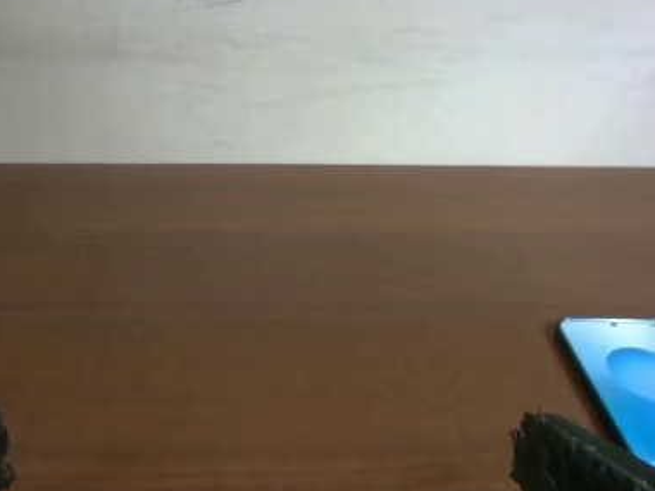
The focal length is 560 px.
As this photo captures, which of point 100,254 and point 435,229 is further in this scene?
point 435,229

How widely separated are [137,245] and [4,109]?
0.257 metres

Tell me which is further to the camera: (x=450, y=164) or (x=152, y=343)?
(x=450, y=164)

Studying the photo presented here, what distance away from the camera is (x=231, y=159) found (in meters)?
0.620

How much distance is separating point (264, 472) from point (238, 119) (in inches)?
15.97

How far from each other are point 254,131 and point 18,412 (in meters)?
0.385

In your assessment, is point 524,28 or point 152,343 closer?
point 152,343

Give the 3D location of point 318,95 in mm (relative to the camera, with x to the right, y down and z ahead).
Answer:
(-11, -158, 590)

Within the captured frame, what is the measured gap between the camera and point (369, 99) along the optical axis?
23.52 inches

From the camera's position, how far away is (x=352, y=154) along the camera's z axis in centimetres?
62.8

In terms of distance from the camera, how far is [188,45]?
55.2cm

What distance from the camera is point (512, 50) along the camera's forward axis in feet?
1.914

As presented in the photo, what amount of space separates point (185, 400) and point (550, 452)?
26.2 centimetres

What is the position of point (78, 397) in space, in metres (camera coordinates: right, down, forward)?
(-0.147, 0.090, 0.318)

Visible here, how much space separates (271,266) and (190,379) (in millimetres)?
137

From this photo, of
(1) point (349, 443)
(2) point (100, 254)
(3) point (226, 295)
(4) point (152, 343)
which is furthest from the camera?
(2) point (100, 254)

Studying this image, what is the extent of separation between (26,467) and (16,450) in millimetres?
15

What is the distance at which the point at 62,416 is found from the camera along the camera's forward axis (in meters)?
0.304

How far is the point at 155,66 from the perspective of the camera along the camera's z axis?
55.9cm

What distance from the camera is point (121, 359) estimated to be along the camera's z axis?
34.7 centimetres

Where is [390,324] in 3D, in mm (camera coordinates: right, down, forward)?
(43, 55, 394)

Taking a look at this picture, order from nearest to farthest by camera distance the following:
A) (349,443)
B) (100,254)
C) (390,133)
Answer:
1. (349,443)
2. (100,254)
3. (390,133)

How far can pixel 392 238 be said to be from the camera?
49.9 centimetres
